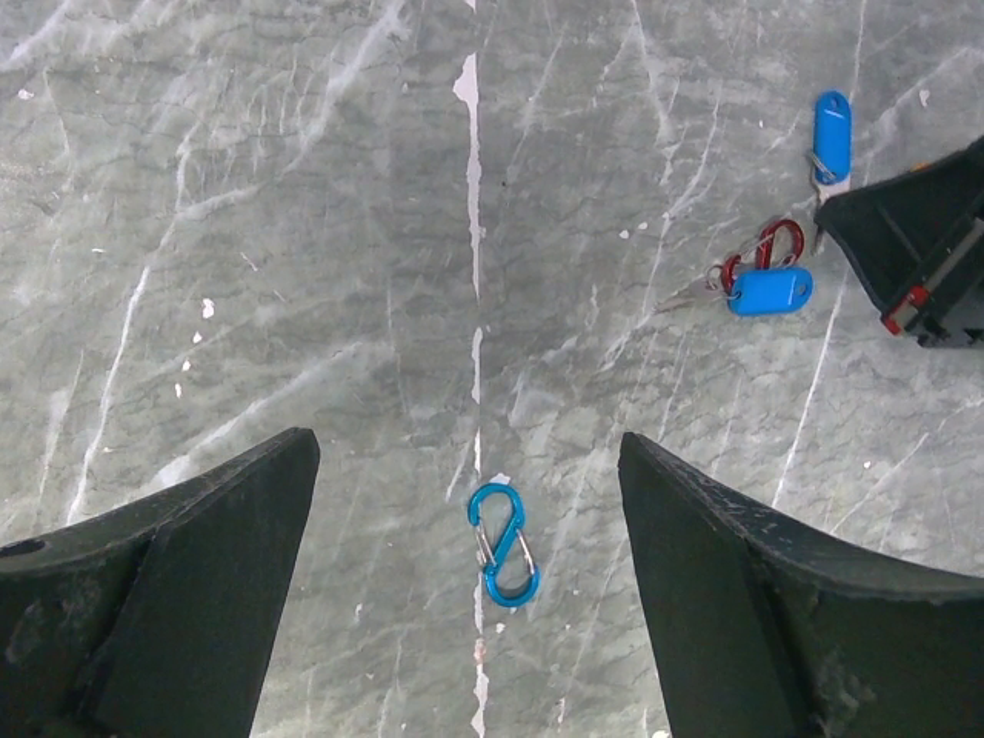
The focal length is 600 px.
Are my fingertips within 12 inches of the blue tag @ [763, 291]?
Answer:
Yep
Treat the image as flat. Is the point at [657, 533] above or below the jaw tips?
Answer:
Below
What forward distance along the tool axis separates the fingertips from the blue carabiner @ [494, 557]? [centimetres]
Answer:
1.8 centimetres
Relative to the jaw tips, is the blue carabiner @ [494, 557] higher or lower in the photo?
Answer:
Lower
